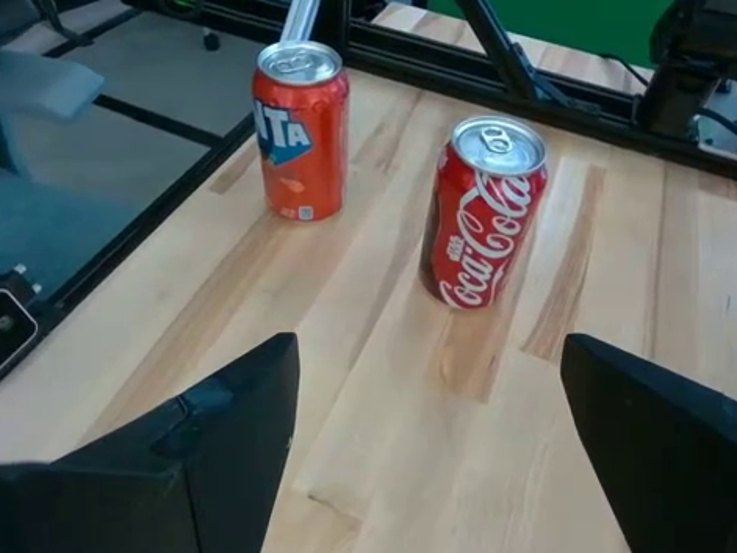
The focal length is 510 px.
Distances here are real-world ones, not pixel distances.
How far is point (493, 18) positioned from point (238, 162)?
0.903 ft

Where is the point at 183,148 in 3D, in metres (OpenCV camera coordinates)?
(-0.668, -0.468, 1.880)

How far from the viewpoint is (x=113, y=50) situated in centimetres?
227.2

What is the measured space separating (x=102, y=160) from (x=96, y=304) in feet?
5.541

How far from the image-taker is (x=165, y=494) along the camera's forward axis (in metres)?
0.056

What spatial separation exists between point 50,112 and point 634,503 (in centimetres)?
67.3

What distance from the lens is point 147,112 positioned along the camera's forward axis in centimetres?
199.4

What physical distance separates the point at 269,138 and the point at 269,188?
0.167ft

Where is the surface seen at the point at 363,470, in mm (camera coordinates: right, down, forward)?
(-2, 110, 289)

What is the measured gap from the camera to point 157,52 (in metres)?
2.285

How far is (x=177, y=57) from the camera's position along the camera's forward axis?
2.266 meters

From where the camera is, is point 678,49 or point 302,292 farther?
point 678,49

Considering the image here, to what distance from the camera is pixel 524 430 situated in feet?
1.007

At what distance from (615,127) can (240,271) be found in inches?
15.22

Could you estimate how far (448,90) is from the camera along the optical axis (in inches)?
21.16

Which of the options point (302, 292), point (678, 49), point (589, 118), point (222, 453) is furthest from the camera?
point (589, 118)

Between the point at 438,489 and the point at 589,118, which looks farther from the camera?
the point at 589,118

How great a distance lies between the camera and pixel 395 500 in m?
0.279

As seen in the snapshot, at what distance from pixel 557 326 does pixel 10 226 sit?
62.4 cm

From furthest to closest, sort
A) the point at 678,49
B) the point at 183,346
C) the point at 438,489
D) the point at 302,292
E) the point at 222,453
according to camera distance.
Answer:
1. the point at 678,49
2. the point at 302,292
3. the point at 183,346
4. the point at 438,489
5. the point at 222,453

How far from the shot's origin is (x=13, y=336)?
30.8cm

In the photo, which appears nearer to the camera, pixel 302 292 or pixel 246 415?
pixel 246 415

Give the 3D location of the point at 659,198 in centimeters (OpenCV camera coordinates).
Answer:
(26.9, -7.2, 45.2)
